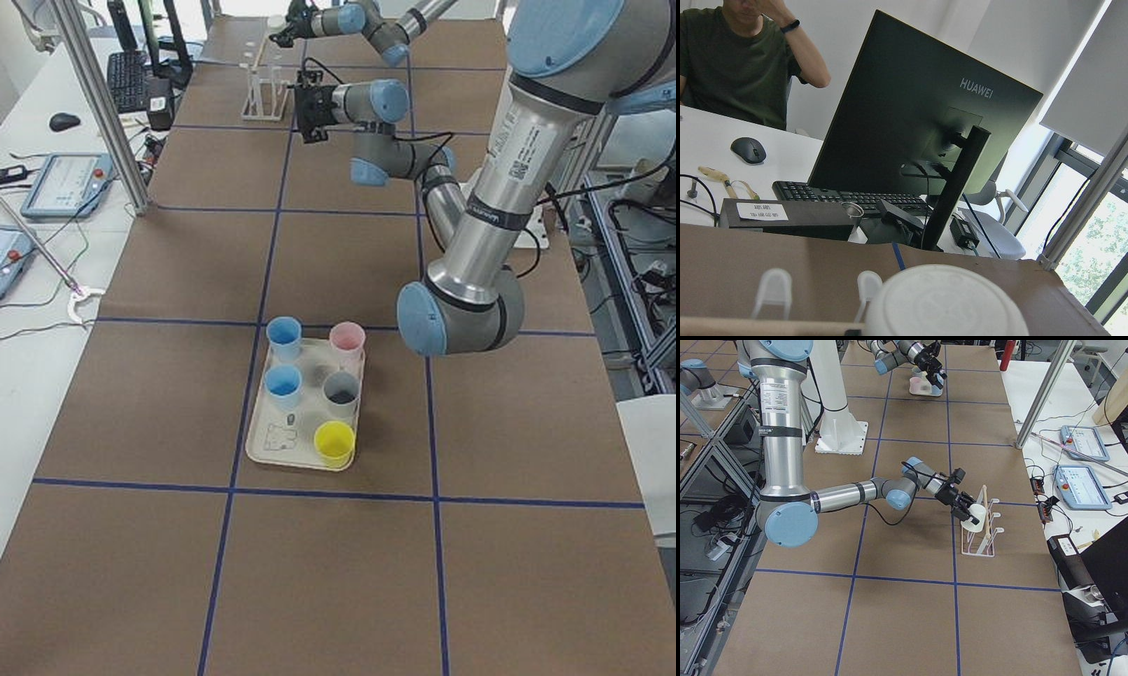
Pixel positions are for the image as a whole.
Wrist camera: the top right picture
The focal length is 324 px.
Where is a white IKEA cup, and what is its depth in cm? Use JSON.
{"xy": [946, 303], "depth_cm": 13.8}
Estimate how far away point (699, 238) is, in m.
0.417
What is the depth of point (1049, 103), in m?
2.195
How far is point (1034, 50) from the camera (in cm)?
194.0
